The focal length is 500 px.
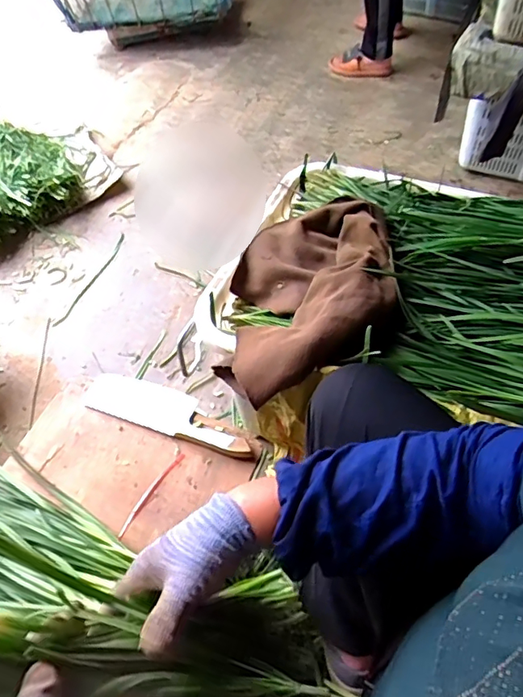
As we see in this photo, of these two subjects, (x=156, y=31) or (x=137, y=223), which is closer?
(x=137, y=223)

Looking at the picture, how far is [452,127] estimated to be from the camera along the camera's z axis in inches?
67.27

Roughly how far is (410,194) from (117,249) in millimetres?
840

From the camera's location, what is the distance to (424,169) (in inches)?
65.43

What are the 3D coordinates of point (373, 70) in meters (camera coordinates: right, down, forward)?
(0.440, -1.095, 1.980)

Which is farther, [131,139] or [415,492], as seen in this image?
[131,139]

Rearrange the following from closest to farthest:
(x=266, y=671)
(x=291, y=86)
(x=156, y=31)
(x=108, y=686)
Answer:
(x=108, y=686) → (x=266, y=671) → (x=291, y=86) → (x=156, y=31)

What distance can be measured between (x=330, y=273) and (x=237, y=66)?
1.783 m

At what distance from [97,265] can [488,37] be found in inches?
46.70

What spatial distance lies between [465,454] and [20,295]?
1.227m

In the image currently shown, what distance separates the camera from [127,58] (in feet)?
7.040

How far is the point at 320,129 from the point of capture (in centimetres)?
175.6

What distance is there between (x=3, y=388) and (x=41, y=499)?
0.539 metres

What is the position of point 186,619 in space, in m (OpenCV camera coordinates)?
(-0.060, 0.216, 0.402)

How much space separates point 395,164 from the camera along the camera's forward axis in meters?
1.694

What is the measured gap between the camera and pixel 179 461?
0.725 meters

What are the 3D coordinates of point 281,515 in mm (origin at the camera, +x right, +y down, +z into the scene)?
(16, 134, 404)

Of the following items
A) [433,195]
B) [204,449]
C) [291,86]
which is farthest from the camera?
[291,86]

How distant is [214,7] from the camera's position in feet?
6.794

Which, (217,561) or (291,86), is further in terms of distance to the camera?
(291,86)

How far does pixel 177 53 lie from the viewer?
85.40 inches

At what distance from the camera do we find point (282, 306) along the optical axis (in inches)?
31.03

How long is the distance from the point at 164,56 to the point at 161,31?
93mm
